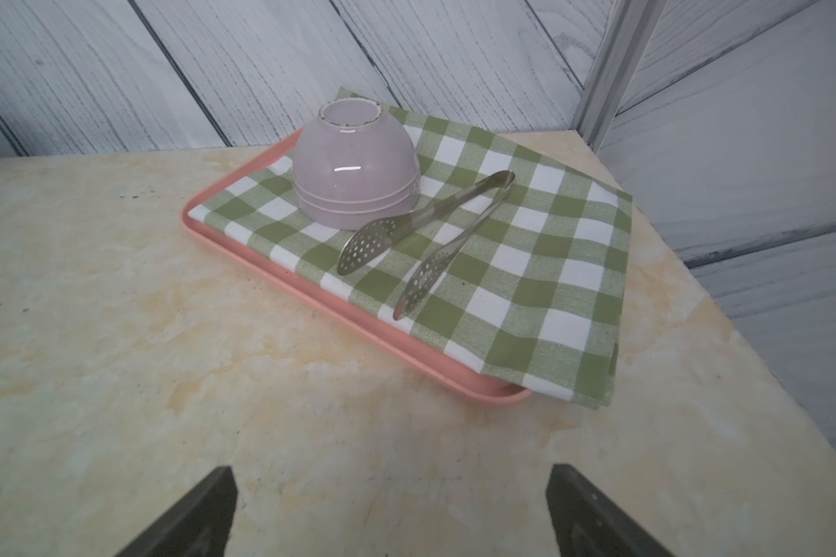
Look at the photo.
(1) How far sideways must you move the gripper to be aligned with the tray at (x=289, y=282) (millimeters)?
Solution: left by 77
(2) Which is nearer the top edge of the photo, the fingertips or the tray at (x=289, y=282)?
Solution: the tray at (x=289, y=282)
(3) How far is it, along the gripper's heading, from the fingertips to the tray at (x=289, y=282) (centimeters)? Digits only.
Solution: 14.1
